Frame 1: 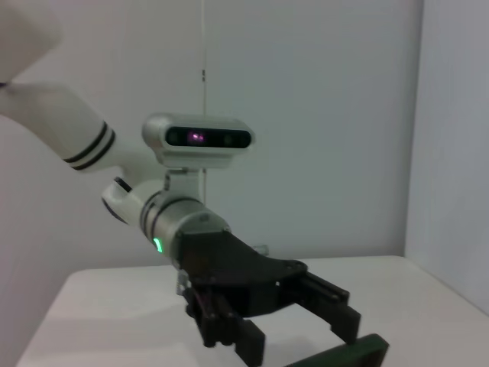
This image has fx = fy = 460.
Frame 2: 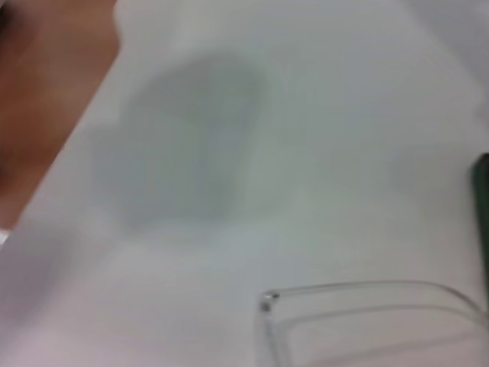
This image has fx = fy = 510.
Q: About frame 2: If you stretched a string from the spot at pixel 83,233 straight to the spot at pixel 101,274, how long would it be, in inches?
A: It's about 1 in.
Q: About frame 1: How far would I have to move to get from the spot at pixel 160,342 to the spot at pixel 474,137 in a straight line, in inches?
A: approx 19 in
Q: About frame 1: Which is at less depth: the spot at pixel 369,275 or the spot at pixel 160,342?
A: the spot at pixel 160,342
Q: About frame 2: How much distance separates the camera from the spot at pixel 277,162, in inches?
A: 14 in or so.
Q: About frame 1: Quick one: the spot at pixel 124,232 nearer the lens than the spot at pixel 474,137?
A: no
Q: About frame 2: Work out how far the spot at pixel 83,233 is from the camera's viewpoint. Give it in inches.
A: Maybe 12 in.
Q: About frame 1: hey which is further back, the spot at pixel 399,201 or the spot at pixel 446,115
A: The spot at pixel 399,201 is the more distant one.
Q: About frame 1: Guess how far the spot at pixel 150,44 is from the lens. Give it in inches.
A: Depth: 27 in.
